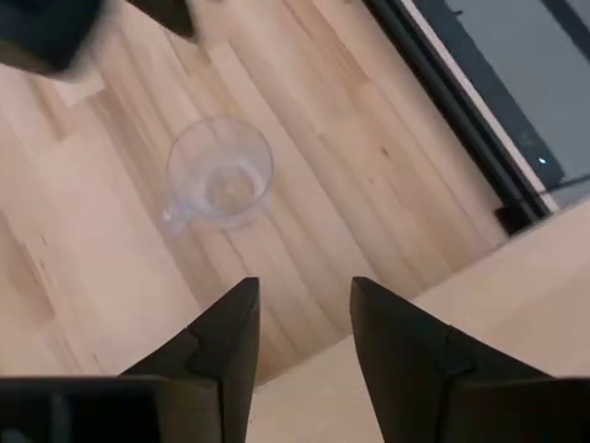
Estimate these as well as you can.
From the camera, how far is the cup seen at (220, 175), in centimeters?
around 35.4cm

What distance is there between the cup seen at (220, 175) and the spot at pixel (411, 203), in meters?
around 0.172m

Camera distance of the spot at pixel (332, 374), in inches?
around 7.5in

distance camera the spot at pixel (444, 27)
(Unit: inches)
around 51.5in

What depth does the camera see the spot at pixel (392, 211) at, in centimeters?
around 35.8cm

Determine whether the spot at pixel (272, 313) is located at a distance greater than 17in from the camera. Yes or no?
no

